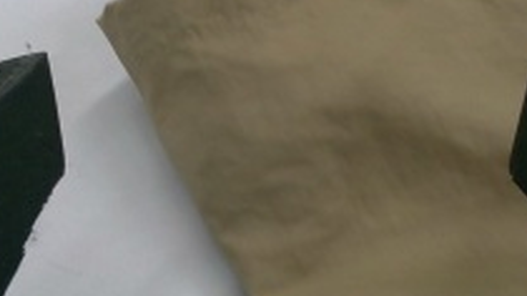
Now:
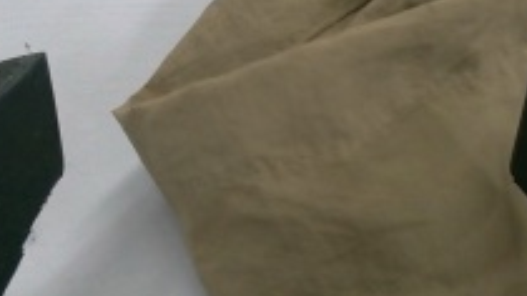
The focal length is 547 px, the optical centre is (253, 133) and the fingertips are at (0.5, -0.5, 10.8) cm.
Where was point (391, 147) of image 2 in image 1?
[284, 19]
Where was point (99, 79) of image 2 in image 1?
[89, 17]
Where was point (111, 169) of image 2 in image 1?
[99, 82]
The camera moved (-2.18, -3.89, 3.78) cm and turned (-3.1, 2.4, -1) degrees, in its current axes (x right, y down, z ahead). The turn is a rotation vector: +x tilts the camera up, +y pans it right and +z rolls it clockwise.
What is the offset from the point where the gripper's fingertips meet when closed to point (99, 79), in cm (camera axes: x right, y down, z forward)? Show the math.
Match in image 1: (89, 17)
Lens distortion: small
Without the rotation = (89, 17) rotated by (3.1, -2.4, 1) degrees = (64, -19)
Shift in y = -19 - 79 = -98 px
Pixels from centre = -19 - 133 = -152 px
Depth = (focal length × move down - pixels from centre × move ahead) / shift = (547 × (-3.89) - (-152) × 3.78) / (-98) = (-2127.83 - (-574.56)) / (-98) = -1553.27 / (-98) = 15.8 cm
Right of the camera = (x - centre x) × depth / focal length = (99 - 253) × 15.8 / 547 = -4.4 cm
Down from the camera = (y - centre y) × depth / focal length = (79 - 133) × 15.8 / 547 = -1.6 cm
Offset = (right, down, depth) - fingertips = (-4.4, -1.6, 15.8) - (0.5, -0.5, 10.8) = (-4.9, -1.1, 5.0) cm
Would the fingertips close on that exact spot? no
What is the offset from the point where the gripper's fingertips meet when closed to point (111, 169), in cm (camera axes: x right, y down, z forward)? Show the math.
Match in image 1: (99, 82)
Lens distortion: small
Without the rotation = (99, 82) rotated by (3.1, -2.4, 1) degrees = (74, 48)
Shift in y = 48 - 169 = -121 px
Pixels from centre = 48 - 133 = -85 px
Depth = (focal length × move down - pixels from centre × move ahead) / shift = (547 × (-3.89) - (-85) × 3.78) / (-121) = (-2127.83 - (-321.3)) / (-121) = -1806.53 / (-121) = 14.9 cm
Right of the camera = (x - centre x) × depth / focal length = (111 - 253) × 14.9 / 547 = -3.9 cm
Down from the camera = (y - centre y) × depth / focal length = (169 - 133) × 14.9 / 547 = 1.0 cm
Offset = (right, down, depth) - fingertips = (-3.9, 1.0, 14.9) - (0.5, -0.5, 10.8) = (-4.4, 1.5, 4.1) cm
Would the fingertips close on that exact spot? no
